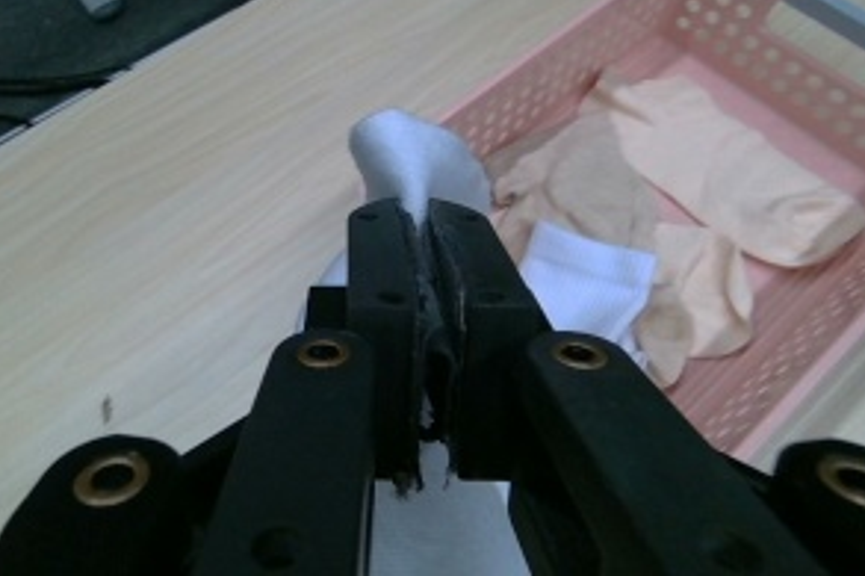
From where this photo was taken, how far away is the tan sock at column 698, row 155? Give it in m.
About 0.416 m.
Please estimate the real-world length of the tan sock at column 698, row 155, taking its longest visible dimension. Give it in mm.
It's about 170 mm long.
